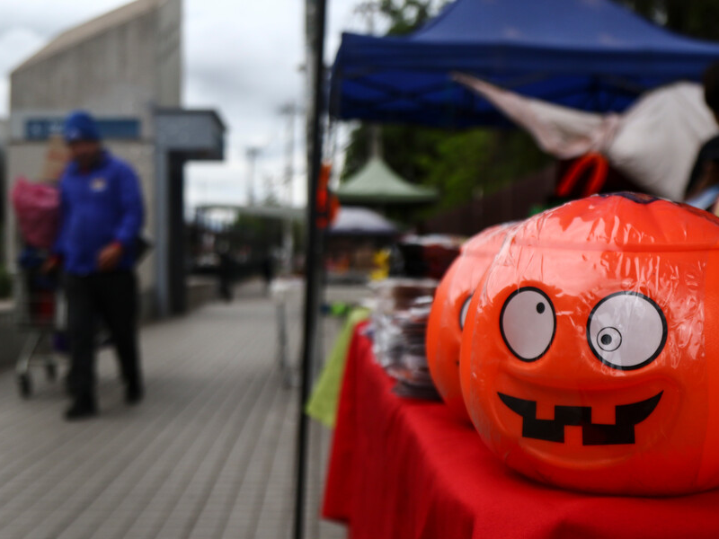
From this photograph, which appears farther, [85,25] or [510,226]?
[85,25]

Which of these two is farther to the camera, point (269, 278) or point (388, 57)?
point (269, 278)

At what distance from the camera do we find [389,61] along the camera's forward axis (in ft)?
14.8

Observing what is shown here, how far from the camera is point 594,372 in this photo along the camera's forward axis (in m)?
0.93

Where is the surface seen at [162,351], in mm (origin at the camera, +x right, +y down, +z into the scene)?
(-2498, 1042, 8965)

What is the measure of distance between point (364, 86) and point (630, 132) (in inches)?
113

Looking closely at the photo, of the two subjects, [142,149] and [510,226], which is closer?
[510,226]

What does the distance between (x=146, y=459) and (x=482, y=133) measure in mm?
15141

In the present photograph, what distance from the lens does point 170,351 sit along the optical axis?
8971 millimetres

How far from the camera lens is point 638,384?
0.93 meters

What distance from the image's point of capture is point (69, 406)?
550 centimetres

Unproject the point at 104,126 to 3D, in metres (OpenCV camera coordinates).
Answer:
(-4.65, -2.62, 12.95)

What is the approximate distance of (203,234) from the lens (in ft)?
74.8

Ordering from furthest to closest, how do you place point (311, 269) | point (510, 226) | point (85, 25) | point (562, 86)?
point (85, 25) > point (562, 86) > point (311, 269) > point (510, 226)

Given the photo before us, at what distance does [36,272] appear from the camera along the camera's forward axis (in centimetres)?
577

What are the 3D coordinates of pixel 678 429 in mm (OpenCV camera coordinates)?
(422, 213, 926)

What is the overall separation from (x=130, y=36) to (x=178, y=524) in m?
11.8

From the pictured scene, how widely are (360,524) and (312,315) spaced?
0.65 m

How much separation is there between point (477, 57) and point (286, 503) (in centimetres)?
302

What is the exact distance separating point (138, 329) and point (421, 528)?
11.0m

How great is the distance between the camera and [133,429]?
16.1 feet

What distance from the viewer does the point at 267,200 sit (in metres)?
43.4

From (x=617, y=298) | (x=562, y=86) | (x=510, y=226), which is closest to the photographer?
(x=617, y=298)
